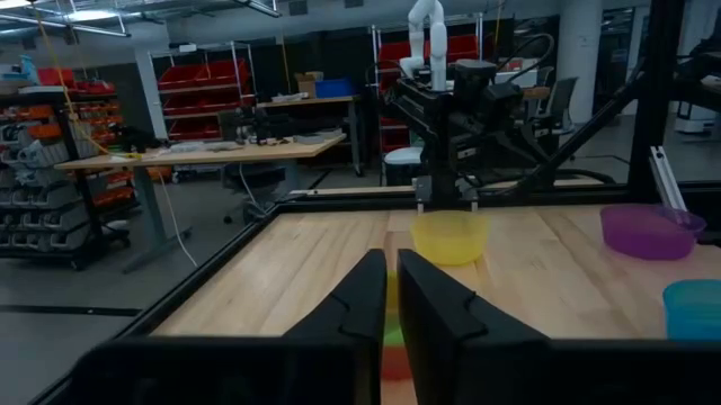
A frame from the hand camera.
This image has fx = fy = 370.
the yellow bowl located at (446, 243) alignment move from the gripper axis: right by 111 mm, down by 178 mm
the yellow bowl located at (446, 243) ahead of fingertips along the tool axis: 386 mm
